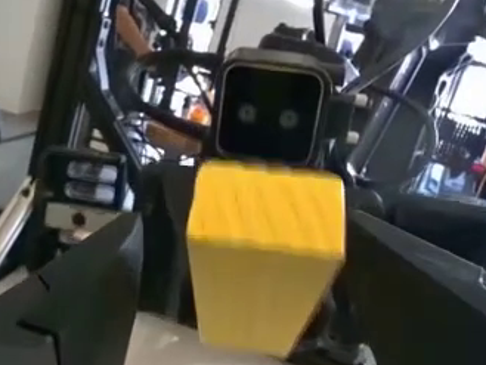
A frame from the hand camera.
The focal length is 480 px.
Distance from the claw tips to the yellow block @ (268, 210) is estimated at 1.7 cm.
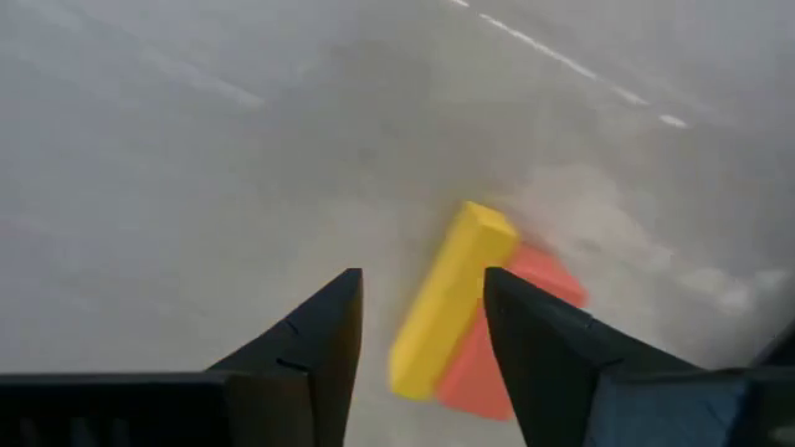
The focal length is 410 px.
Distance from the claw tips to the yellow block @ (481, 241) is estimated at 2.7 cm.
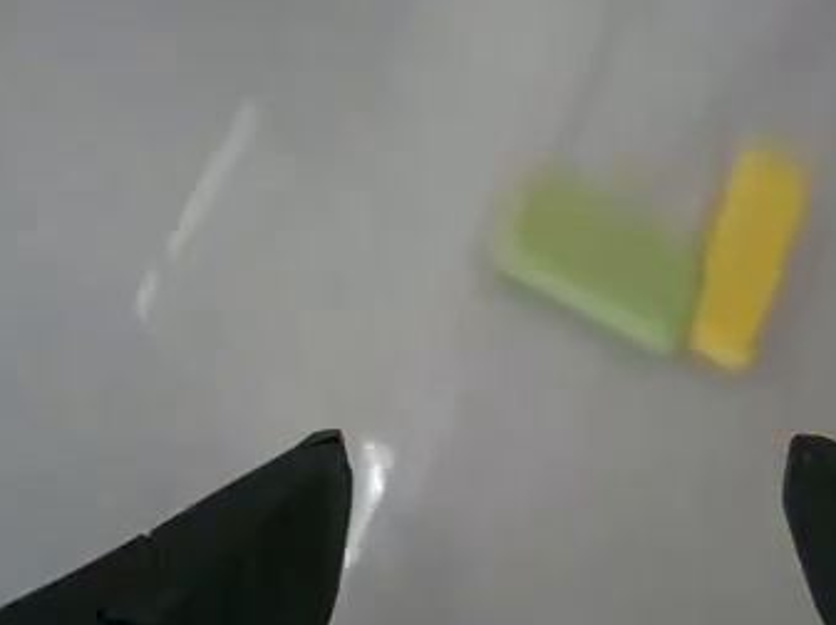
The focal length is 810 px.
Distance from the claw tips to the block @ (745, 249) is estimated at 18.3 cm.
